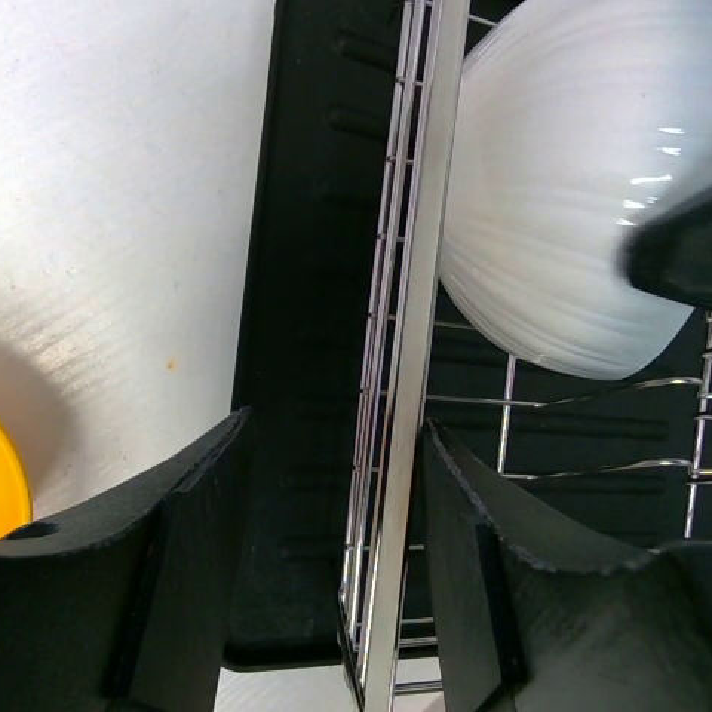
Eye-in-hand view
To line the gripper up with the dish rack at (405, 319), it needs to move 0.017 meters to the right.
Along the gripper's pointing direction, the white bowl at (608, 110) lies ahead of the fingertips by 0.043 meters.
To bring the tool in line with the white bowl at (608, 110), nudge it right.
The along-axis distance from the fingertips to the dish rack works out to 0.013 meters.
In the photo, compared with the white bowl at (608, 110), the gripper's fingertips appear lower.
